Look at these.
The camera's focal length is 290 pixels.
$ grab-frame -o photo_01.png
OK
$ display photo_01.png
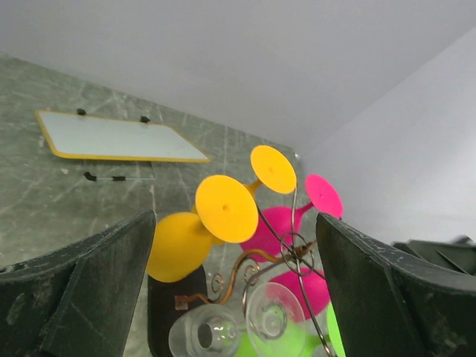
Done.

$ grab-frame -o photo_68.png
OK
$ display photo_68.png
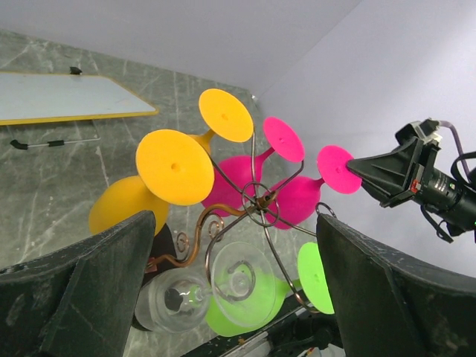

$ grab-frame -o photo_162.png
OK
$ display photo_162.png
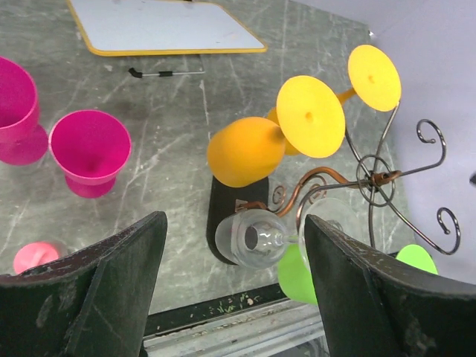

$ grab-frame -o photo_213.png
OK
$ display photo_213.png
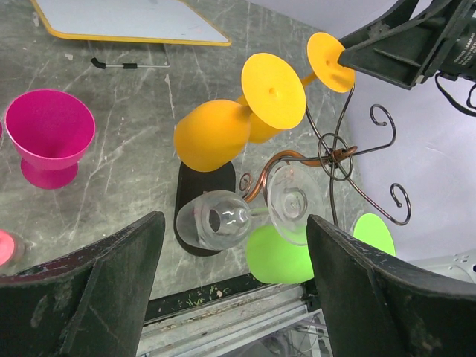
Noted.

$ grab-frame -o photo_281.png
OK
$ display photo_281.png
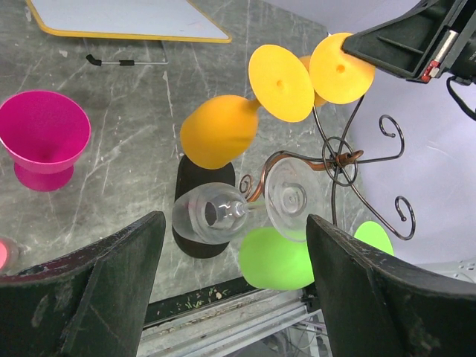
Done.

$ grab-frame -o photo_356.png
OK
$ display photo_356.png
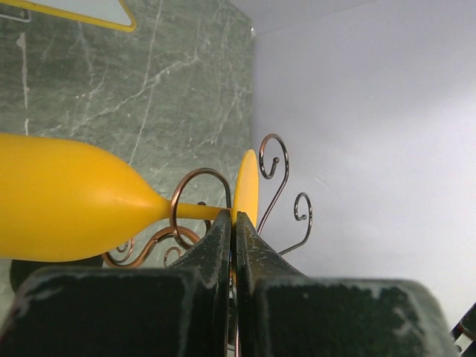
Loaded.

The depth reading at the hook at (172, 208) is 5.9 in.
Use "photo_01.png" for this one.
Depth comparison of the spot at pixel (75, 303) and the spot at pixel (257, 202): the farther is the spot at pixel (257, 202).
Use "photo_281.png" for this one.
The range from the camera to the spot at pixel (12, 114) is 11.9 in.
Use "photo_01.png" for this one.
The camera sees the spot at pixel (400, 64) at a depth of 33.2 in.
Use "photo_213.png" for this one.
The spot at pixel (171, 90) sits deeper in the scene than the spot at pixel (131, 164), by 3.3 in.
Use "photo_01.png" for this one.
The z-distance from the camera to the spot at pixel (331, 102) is 37.1 in.
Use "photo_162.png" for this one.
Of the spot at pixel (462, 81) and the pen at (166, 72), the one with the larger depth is the spot at pixel (462, 81).
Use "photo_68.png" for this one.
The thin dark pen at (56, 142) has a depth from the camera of 21.3 in.
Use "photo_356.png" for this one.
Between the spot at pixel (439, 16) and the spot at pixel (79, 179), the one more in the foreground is the spot at pixel (79, 179).
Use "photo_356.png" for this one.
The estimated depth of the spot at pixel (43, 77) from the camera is 15.9 in.
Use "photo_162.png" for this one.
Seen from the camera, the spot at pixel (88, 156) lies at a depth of 16.3 in.
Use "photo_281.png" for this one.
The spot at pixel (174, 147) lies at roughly 22.2 in from the camera.
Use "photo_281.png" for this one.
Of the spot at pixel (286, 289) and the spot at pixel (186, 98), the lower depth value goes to the spot at pixel (286, 289).
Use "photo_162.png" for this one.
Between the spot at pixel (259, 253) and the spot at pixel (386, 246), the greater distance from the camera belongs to the spot at pixel (386, 246).
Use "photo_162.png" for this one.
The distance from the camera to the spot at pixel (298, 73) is 29.0 in.
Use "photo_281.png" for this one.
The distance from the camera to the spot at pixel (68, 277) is 2.6 in.
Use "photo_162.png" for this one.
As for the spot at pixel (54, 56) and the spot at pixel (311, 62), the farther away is the spot at pixel (311, 62).
